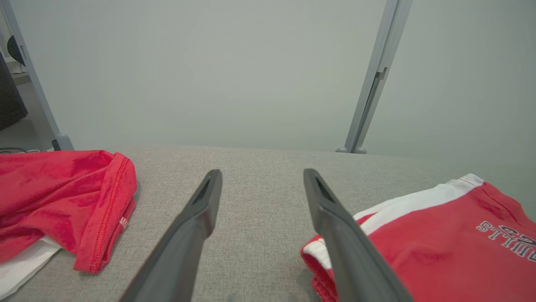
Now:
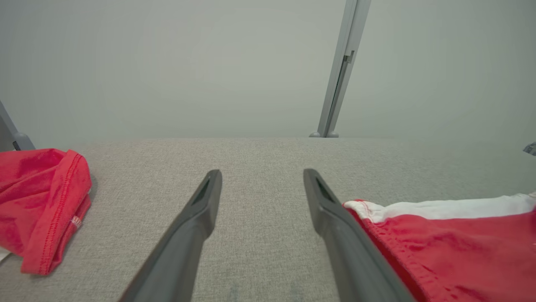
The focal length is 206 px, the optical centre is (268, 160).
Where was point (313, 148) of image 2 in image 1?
[347, 164]
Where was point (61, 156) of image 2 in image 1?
[109, 158]
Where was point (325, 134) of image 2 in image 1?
[353, 149]
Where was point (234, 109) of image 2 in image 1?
[262, 120]
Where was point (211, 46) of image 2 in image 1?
[246, 60]
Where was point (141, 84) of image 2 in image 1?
[177, 93]
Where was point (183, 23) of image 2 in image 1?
[222, 38]
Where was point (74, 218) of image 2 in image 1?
[122, 219]
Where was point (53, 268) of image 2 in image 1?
[102, 267]
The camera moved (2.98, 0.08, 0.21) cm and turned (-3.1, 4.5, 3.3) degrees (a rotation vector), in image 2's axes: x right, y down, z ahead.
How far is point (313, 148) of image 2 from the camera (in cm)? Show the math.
Same point in image 1: (347, 164)
Lens distortion: small
Corrected for the turn = (347, 164) rotated by (3.1, -4.5, -3.3) degrees = (329, 149)
Parallax in x = 329 - 313 = 16 px
Pixels from centre = 329 - 268 = 61 px
Depth = (focal length * move right - pixels from centre * move ahead) / parallax = (206 * 2.98 - 61 * 0.21) / 16 = (613.88 - 12.81) / 16 = 601.07 / 16 = 37.6 cm
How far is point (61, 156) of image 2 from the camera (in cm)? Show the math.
Same point in image 1: (109, 158)
Lens distortion: too large to triangulate
Depth ~ 23.9 cm
